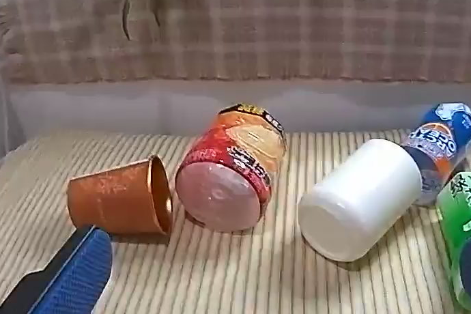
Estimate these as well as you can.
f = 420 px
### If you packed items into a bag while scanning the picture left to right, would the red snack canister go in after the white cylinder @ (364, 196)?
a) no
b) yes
a)

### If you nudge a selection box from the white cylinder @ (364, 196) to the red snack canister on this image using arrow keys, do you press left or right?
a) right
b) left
b)

